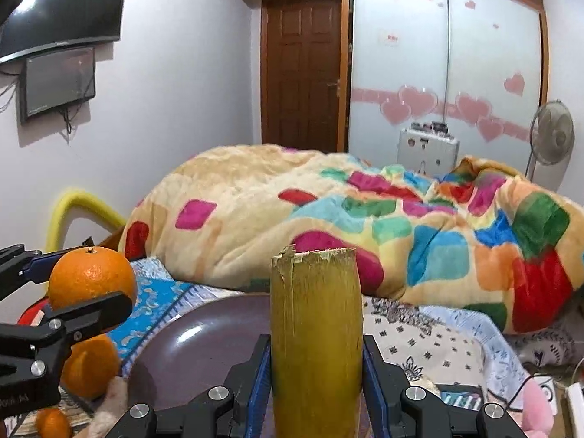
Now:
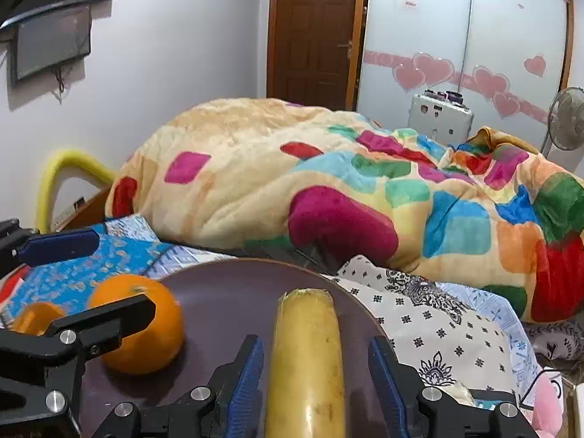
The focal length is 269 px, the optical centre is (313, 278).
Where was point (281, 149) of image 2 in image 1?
[279, 196]
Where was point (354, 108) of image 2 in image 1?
[346, 146]
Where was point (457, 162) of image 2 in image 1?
[443, 193]
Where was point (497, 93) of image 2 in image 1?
[481, 118]
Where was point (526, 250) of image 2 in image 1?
[502, 268]
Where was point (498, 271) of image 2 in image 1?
[476, 291]
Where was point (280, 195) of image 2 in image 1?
[280, 239]
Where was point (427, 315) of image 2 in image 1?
[400, 329]
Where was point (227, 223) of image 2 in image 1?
[235, 265]
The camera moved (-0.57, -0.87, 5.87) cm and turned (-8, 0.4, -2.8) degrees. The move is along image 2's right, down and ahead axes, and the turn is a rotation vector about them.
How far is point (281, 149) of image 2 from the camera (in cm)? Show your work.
Same point in image 1: (279, 196)
Lens distortion: too large to triangulate
Estimated depth ≈ 46.5 cm
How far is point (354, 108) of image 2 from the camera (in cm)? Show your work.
Same point in image 1: (346, 146)
Lens distortion: too large to triangulate
Estimated depth ≈ 159.5 cm
